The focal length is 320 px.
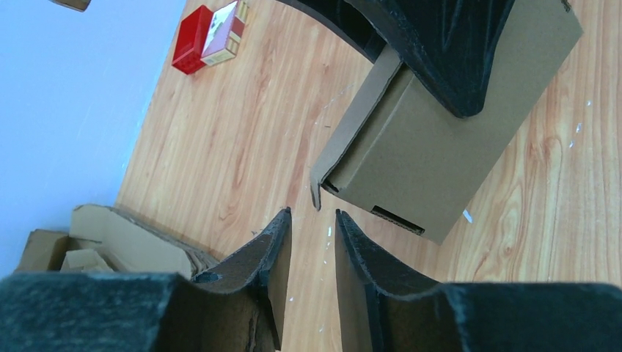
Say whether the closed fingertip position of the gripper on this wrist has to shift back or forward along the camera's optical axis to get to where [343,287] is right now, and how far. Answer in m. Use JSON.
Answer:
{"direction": "back", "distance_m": 0.041}

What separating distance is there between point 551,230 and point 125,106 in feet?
2.203

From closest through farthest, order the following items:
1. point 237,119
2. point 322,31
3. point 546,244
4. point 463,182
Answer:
point 463,182, point 546,244, point 322,31, point 237,119

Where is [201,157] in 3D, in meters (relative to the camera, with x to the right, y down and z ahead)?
(-0.163, -0.031, 0.448)

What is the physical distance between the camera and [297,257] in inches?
11.57

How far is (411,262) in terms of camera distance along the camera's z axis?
231 millimetres

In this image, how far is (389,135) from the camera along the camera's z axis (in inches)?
5.12

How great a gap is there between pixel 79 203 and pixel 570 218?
675mm

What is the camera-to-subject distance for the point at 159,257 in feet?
1.246

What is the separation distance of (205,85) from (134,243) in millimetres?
259

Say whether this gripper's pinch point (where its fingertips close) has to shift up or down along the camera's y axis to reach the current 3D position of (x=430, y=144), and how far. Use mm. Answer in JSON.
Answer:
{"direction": "up", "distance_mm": 33}

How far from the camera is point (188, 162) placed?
465 millimetres

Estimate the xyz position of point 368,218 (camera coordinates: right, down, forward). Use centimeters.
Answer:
(4.3, 3.2, 26.2)

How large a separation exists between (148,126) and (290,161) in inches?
15.64

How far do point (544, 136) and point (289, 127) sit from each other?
9.22 inches

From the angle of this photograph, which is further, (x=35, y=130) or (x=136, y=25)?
(x=136, y=25)

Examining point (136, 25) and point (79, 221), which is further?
point (136, 25)

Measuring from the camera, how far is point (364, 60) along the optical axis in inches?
12.41

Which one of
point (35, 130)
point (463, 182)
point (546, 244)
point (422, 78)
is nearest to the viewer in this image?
point (422, 78)

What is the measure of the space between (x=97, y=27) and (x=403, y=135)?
2.137 feet

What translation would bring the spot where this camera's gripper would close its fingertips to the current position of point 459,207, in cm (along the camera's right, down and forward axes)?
(7.7, -0.2, 1.8)

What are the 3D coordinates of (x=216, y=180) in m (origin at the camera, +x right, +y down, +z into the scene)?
(-0.129, 0.002, 0.408)

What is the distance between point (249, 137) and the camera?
39.4 centimetres

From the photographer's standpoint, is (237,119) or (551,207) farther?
(237,119)

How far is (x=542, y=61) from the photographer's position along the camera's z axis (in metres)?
0.152

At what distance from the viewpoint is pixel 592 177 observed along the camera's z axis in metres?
0.182

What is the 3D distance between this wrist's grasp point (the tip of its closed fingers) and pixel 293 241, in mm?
160
